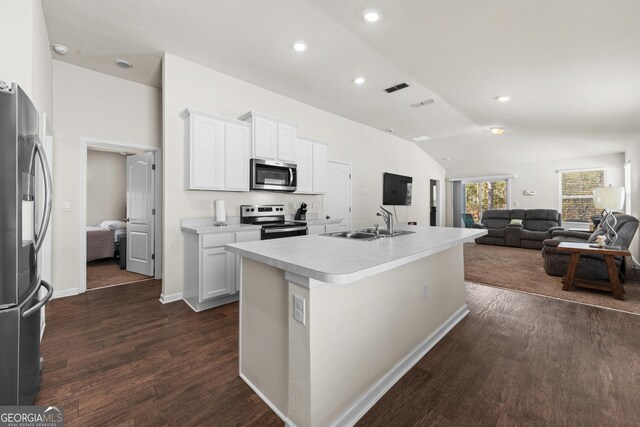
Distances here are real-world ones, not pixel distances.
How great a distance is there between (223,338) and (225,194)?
1.93 m

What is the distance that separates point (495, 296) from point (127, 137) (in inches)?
201

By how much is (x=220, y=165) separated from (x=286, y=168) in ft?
3.06

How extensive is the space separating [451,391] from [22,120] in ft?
8.82

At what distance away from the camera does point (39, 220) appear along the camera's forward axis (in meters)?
1.96

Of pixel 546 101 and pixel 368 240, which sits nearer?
pixel 368 240

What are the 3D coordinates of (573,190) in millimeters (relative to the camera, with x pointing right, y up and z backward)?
(6777, 615, -7379)

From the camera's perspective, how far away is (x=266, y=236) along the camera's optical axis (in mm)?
3354

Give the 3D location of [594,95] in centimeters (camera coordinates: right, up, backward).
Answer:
(374, 161, -376)

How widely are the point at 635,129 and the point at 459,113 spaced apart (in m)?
3.10

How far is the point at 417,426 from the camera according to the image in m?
1.39

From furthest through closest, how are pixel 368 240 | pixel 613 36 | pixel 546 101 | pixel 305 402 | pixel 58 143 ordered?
pixel 546 101 → pixel 58 143 → pixel 613 36 → pixel 368 240 → pixel 305 402

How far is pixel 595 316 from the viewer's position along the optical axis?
2.74 metres

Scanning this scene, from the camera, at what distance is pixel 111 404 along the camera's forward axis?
5.05ft

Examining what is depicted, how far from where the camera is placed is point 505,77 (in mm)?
3500

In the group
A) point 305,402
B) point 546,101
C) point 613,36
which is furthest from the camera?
point 546,101

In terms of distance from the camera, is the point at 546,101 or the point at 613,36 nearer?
the point at 613,36

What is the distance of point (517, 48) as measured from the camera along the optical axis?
2834 millimetres

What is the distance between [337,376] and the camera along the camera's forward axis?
139cm

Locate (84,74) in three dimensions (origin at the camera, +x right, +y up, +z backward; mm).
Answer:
(-2898, 1710, -3396)

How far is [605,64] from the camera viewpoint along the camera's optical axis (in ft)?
9.72

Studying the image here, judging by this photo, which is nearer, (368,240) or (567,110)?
(368,240)

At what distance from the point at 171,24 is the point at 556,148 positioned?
8417 millimetres
